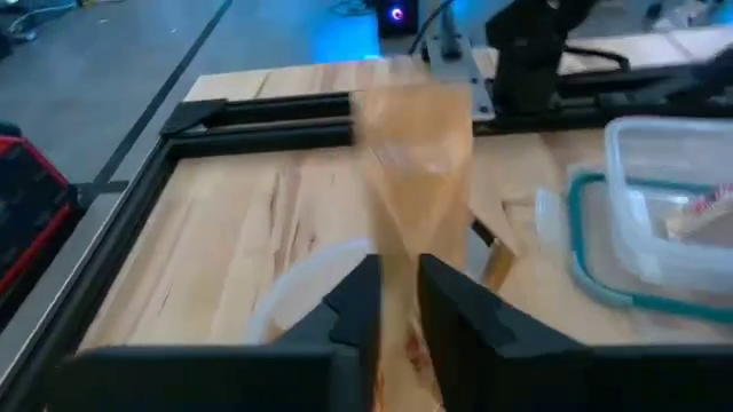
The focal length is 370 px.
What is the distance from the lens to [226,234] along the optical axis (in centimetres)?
33.9

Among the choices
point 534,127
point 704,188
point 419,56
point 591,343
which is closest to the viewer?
point 591,343

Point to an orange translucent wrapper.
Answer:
[420,172]

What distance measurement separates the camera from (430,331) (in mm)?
92

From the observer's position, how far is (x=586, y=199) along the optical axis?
1.017ft

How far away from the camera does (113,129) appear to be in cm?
198.3

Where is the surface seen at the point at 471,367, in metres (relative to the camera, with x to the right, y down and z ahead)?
(0.019, 0.029, 0.067)

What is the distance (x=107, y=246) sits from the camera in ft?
1.077

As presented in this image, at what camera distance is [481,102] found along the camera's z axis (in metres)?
0.388

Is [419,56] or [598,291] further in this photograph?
[419,56]

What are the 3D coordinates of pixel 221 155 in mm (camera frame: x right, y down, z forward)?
(-169, -61, 423)

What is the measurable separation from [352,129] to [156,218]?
0.712 feet

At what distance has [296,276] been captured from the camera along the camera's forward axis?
0.977 feet

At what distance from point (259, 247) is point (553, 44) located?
317 millimetres

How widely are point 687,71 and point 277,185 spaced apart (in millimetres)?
444

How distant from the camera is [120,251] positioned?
1.084 feet

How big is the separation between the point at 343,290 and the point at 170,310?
0.874 ft

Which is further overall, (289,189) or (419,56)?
(419,56)
